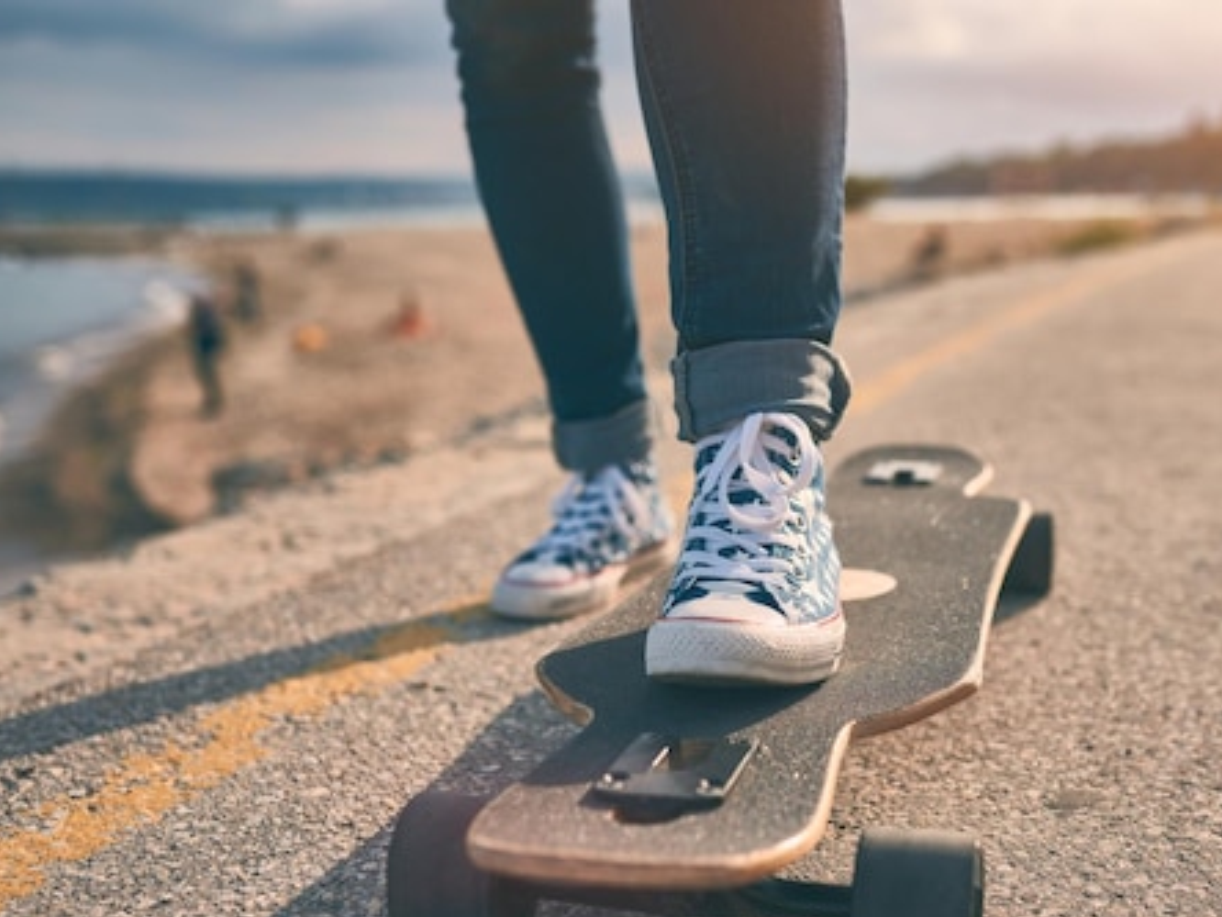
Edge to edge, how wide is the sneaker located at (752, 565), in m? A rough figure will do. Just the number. 0.08
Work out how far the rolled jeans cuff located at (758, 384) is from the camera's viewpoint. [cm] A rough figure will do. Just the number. 93
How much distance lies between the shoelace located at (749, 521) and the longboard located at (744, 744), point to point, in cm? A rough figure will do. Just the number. 15
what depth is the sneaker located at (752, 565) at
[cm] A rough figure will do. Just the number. 90
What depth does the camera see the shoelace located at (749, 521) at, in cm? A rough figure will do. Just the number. 91
